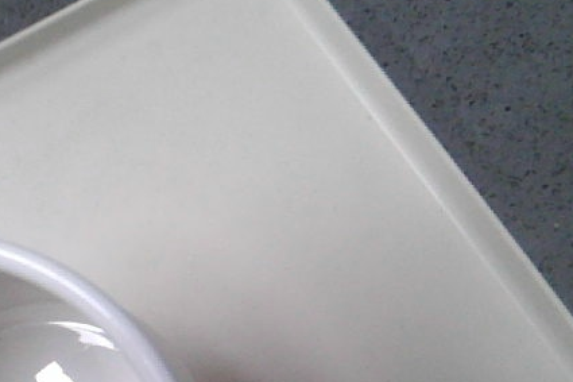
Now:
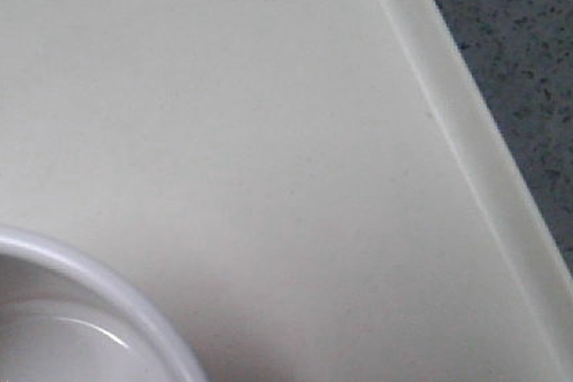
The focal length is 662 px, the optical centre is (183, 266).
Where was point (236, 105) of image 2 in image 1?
[227, 134]
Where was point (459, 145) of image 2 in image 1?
[395, 135]
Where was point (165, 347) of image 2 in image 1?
moved
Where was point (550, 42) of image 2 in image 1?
[448, 50]
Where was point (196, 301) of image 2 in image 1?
[223, 281]
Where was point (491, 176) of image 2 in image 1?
[424, 153]
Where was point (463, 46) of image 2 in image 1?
[385, 64]
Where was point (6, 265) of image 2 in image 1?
moved
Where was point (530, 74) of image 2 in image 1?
[438, 76]
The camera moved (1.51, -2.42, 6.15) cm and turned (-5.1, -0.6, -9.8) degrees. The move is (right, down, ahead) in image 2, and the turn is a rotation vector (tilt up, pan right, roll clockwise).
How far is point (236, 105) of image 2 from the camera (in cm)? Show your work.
Match in image 1: (227, 134)
Lens distortion: small
With the camera's turn undone = (227, 134) rotated by (5.1, 0.6, 9.8) degrees = (262, 82)
Parallax in x = 262 - 236 = 26 px
Pixels from centre = 262 - 183 = 79 px
Depth = (focal length · move right - pixels from centre · move ahead) / parallax = (662 · 1.51 - 79 · 6.15) / 26 = (999.62 - 485.85) / 26 = 513.77 / 26 = 19.8 cm
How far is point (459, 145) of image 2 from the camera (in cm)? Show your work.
Match in image 1: (395, 135)
Lens distortion: small
With the camera's turn undone = (395, 135) rotated by (5.1, 0.6, 9.8) degrees = (432, 112)
Parallax in y = 112 - 145 = -33 px
Pixels from centre = 112 - 266 = -154 px
Depth = (focal length · move down - pixels from centre · move ahead) / parallax = (662 · (-2.42) - (-154) · 6.15) / (-33) = (-1602.04 - (-947.1)) / (-33) = -654.94 / (-33) = 19.8 cm
